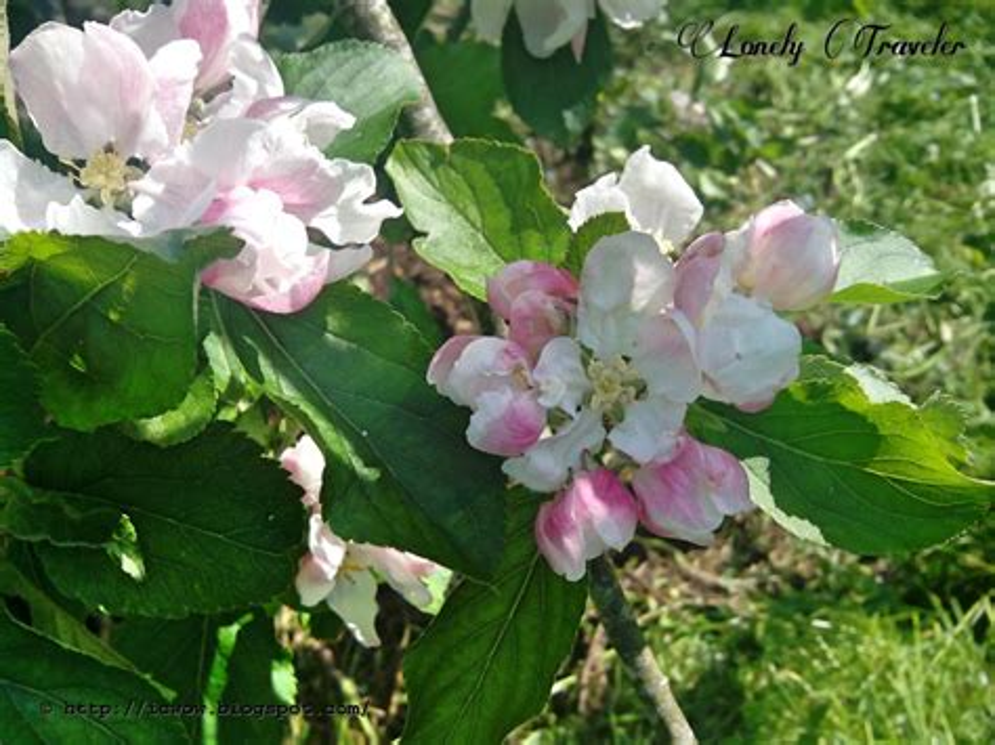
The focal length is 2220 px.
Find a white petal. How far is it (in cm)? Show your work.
Location: (87, 91)
Edges: (24, 40), (160, 147)
Size in the image = sqrt((160 - 24)**2 + (147 - 40)**2) = 173 px
Physical size ~ 3.1 cm
Depth = focal length * physical size / size in the image = 2220 * 3.1 / 173 = 39.8 cm
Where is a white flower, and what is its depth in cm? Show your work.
Location: (347, 559)
Edges: (282, 454), (378, 643)
Size in the image = sqrt((378 - 282)**2 + (643 - 454)**2) = 212 px
Physical size ~ 4.9 cm
Depth = focal length * physical size / size in the image = 2220 * 4.9 / 212 = 51.3 cm
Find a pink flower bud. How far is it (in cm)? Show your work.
Location: (586, 523)
Edges: (548, 561), (622, 485)
Size in the image = sqrt((622 - 548)**2 + (561 - 485)**2) = 106 px
Physical size ~ 2.0 cm
Depth = focal length * physical size / size in the image = 2220 * 2.0 / 106 = 41.9 cm
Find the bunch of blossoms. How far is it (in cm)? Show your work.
Location: (639, 364)
Edges: (538, 544), (777, 204)
Size in the image = sqrt((777 - 538)**2 + (544 - 204)**2) = 416 px
Physical size ~ 7.6 cm
Depth = focal length * physical size / size in the image = 2220 * 7.6 / 416 = 40.6 cm
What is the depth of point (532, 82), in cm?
61.3
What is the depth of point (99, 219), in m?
0.386
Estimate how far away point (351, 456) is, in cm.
40.3
